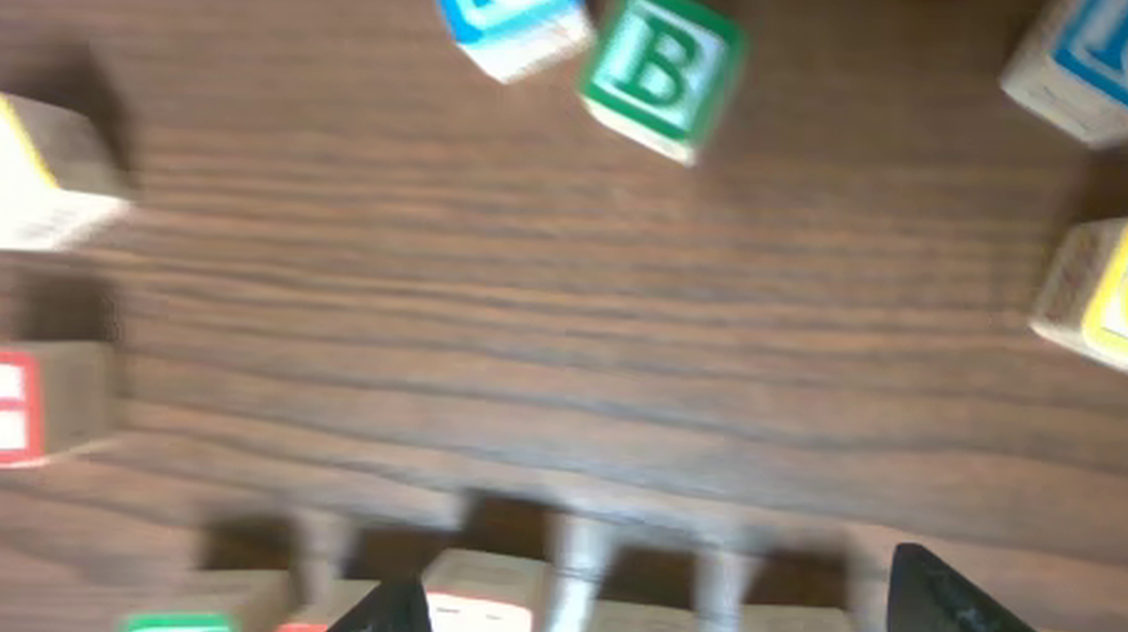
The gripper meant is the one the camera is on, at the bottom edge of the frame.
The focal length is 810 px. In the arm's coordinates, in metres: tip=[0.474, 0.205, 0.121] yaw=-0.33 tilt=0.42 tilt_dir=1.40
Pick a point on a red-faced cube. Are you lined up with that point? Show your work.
Red-faced cube: pixel (13, 410)
Spot straight below the gripper: (670, 452)
Gap right in the image ≈ -0.166 m
Gap up in the image ≈ 0.013 m
Image right, in the arm's axes = (cos(yaw), sin(yaw)) = (cos(-0.33), sin(-0.33)) = (0.946, -0.324)
Image up, in the arm's axes = (-sin(yaw), cos(yaw)) = (0.324, 0.946)
Move = gap right × image right + gap up × image up = -0.166 × (0.946, -0.324) + 0.013 × (0.324, 0.946) = (-0.153, 0.066) m
New position = tip + move = (0.474, 0.205) + (-0.153, 0.066) = (0.321, 0.271) m
Length of the move = √((-0.153)² + 0.066²) = 0.167 m
Lined up (within 0.02 m)? 0.167 ≥ 0.02, so no
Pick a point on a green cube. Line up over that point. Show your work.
Green cube: pixel (663, 68)
Spot straight below the gripper: (670, 452)
Gap right in the image ≈ 0.000 m
Gap up in the image ≈ 0.094 m
Image right, in the arm's axes = (cos(yaw), sin(yaw)) = (cos(-0.33), sin(-0.33)) = (0.946, -0.324)
Image up, in the arm's axes = (-sin(yaw), cos(yaw)) = (0.324, 0.946)
Move = gap right × image right + gap up × image up = 0.000 × (0.946, -0.324) + 0.094 × (0.324, 0.946) = (0.030, 0.089) m
New position = tip + move = (0.474, 0.205) + (0.030, 0.089) = (0.504, 0.294) m
Length of the move = √(0.030² + 0.089²) = 0.094 m
Lined up to begin with (within 0.02 m)? 0.094 ≥ 0.02, so no
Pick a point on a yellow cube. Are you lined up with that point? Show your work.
Yellow cube: pixel (3, 162)
Spot straight below the gripper: (670, 452)
Gap right in the image ≈ -0.164 m
Gap up in the image ≈ 0.075 m
Image right, in the arm's axes = (cos(yaw), sin(yaw)) = (cos(-0.33), sin(-0.33)) = (0.946, -0.324)
Image up, in the arm's axes = (-sin(yaw), cos(yaw)) = (0.324, 0.946)
Move = gap right × image right + gap up × image up = -0.164 × (0.946, -0.324) + 0.075 × (0.324, 0.946) = (-0.131, 0.124) m
New position = tip + move = (0.474, 0.205) + (-0.131, 0.124) = (0.343, 0.329) m
Length of the move = √((-0.131)² + 0.124²) = 0.180 m
Lined up (within 0.02 m)? 0.180 ≥ 0.02, so no
